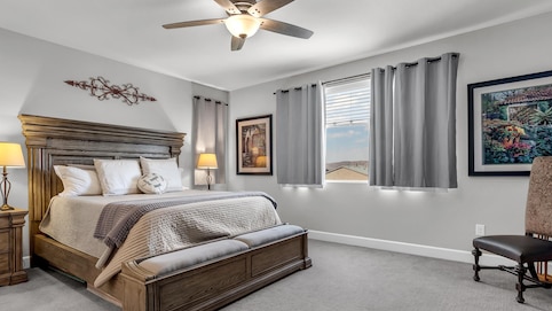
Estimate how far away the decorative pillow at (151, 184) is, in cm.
371.7
